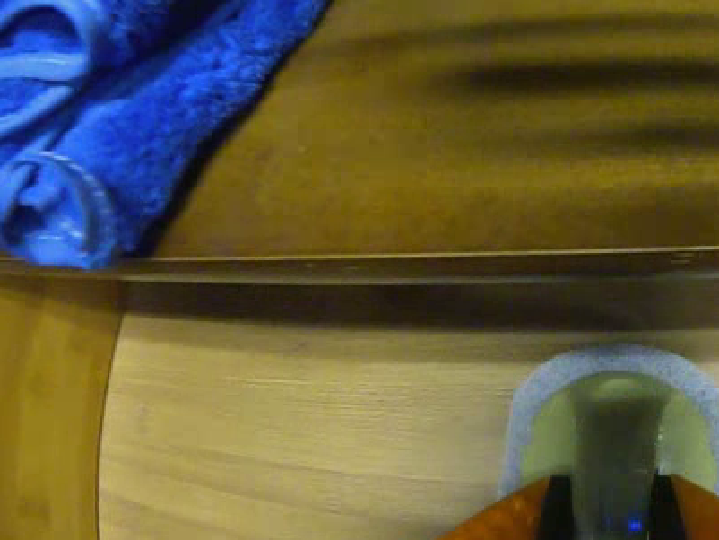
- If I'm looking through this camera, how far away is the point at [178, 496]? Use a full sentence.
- The point at [178, 496] is at a depth of 9.6 inches.
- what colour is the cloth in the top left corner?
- bright blue
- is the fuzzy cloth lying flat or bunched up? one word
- Bunched
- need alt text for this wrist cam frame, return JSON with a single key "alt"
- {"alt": "Wrist camera view of a fuzzy blue cloth on a brown wooden surface, with a paler wooden surface below and the gripper at the bottom right"}
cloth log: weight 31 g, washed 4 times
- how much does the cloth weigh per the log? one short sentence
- The cloth weighs 31 g.
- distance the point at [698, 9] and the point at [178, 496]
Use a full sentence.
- The 3D distance between the point at [698, 9] and the point at [178, 496] comes to 11.1 inches.
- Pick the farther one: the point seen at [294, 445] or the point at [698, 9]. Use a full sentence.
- Of the two, the point seen at [294, 445] and the point at [698, 9], the farther is the point seen at [294, 445].
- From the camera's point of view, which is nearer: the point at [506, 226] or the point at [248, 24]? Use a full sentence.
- The nearer to the camera, of the point at [506, 226] and the point at [248, 24], is the point at [506, 226].
